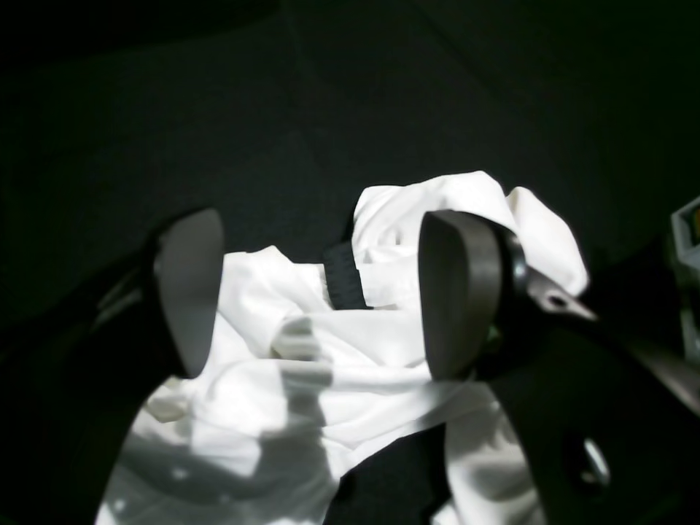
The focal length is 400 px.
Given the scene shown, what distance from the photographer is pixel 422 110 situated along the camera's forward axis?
40.6 cm

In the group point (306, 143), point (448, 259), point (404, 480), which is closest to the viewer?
point (448, 259)

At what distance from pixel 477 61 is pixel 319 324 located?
14.57 inches

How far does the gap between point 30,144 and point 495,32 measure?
0.508 m

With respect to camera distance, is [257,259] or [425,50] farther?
[425,50]

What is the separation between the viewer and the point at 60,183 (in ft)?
1.012

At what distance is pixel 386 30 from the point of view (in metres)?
0.459

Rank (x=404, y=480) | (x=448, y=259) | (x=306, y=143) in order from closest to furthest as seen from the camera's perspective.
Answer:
(x=448, y=259), (x=404, y=480), (x=306, y=143)

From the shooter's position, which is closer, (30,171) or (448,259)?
(448,259)

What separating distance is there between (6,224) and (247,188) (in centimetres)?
18.4

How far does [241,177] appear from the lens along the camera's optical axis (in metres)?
0.336

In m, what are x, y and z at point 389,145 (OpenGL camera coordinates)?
(0.036, 0.110, -0.377)

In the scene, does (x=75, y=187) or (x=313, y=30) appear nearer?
(x=75, y=187)

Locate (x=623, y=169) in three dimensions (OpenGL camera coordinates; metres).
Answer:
(0.273, 0.093, -0.409)

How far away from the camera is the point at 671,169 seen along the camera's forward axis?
0.419 metres

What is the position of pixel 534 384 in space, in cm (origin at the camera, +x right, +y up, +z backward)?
(3.4, -2.2, -7.4)

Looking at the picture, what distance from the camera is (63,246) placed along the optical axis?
285 mm

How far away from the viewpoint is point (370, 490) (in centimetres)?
26.1

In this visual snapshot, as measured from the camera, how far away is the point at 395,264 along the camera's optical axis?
300 millimetres

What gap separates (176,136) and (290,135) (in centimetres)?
10.2

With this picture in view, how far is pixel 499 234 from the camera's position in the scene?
0.083m

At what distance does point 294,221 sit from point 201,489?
198mm

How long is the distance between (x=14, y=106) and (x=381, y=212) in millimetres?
341
